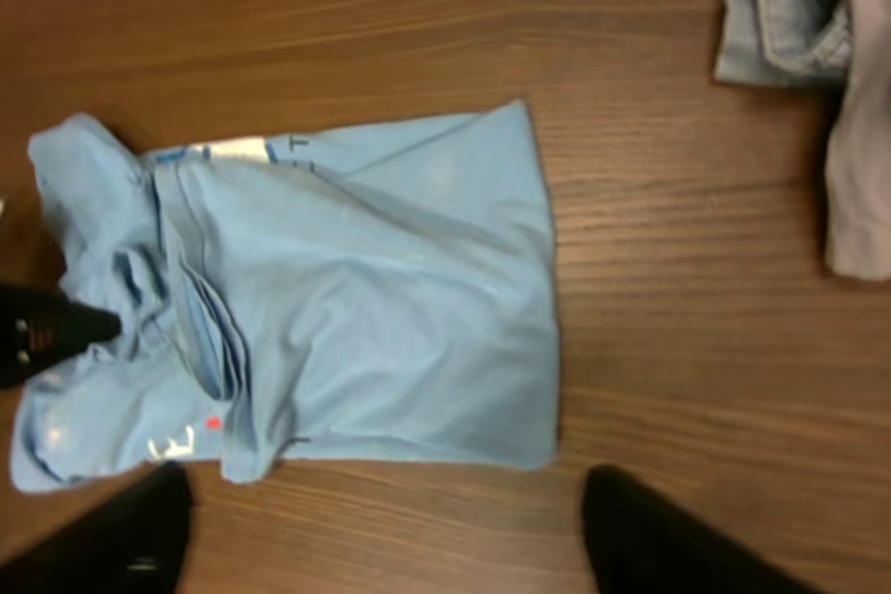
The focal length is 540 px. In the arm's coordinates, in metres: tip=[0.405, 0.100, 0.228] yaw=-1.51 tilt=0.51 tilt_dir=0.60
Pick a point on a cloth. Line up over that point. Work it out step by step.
Cloth: pixel (319, 271)
Where the gripper would land: (496, 354)
Gap right in the picture ≈ -0.114 m
Gap up in the picture ≈ 0.051 m
Picture right, in the arm's axes = (cos(yaw), sin(yaw)) = (cos(-1.51), sin(-1.51)) = (0.061, -0.998)
Picture up, in the arm's axes = (-sin(yaw), cos(yaw)) = (0.998, 0.061)
Move = gap right × picture right + gap up × picture up = -0.114 × (0.061, -0.998) + 0.051 × (0.998, 0.061) = (0.044, 0.117) m
Target = tip + move = (0.405, 0.100) + (0.044, 0.117) = (0.449, 0.217) m
Length of the move = √(0.044² + 0.117²) = 0.125 m
Lined up to begin with (within 0.02 m)? 0.125 ≥ 0.02, so no
